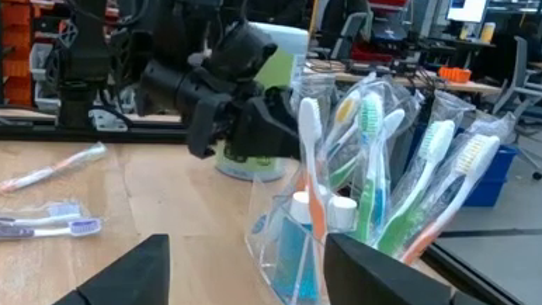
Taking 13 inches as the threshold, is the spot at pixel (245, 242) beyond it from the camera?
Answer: Yes.
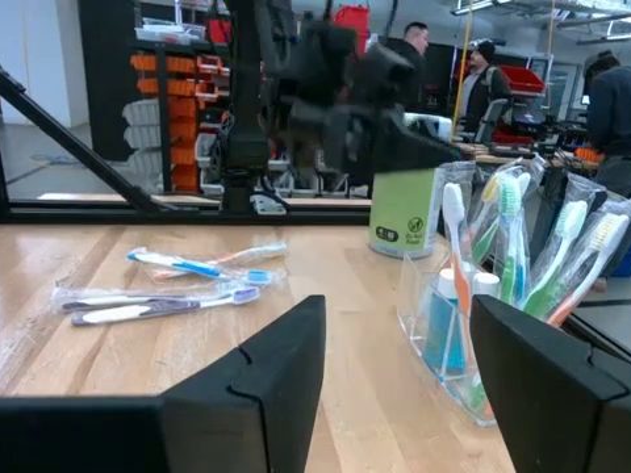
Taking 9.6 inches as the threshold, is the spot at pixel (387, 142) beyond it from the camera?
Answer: Yes.
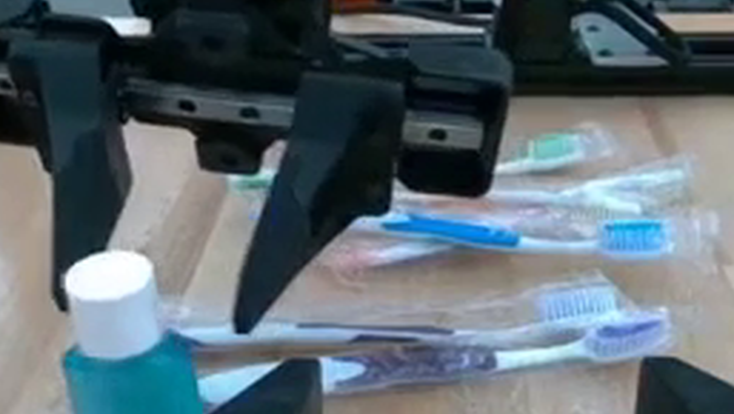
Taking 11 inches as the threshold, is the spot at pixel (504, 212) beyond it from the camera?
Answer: Yes.
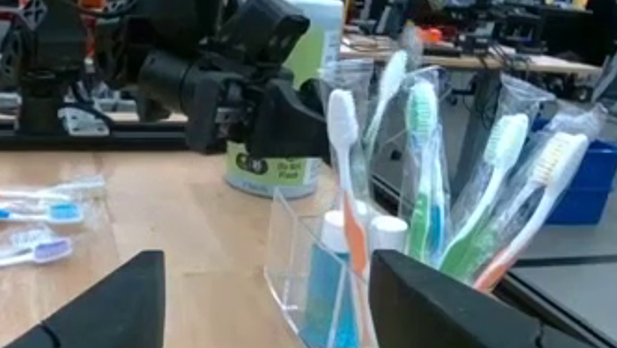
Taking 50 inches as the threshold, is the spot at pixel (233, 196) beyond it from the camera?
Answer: No.
